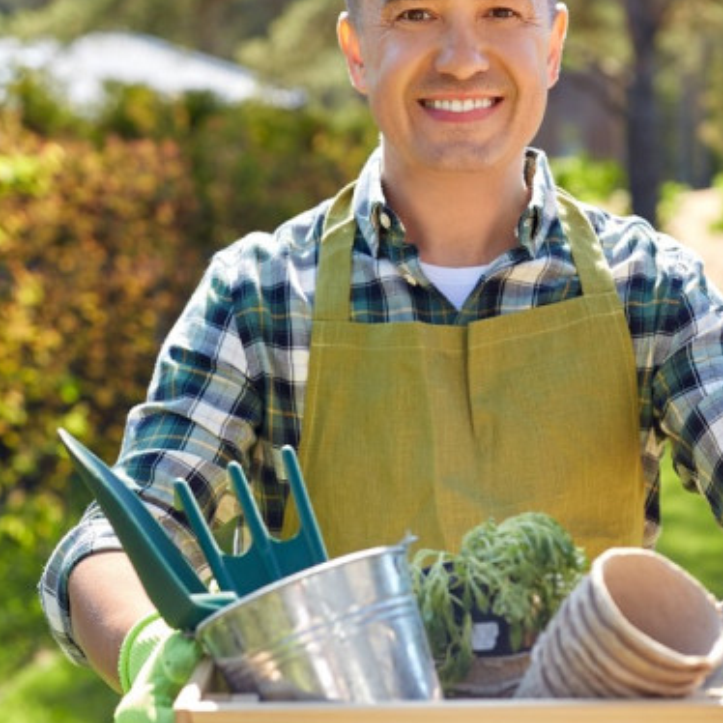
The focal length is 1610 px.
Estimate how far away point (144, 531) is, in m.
1.188
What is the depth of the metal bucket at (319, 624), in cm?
112.7
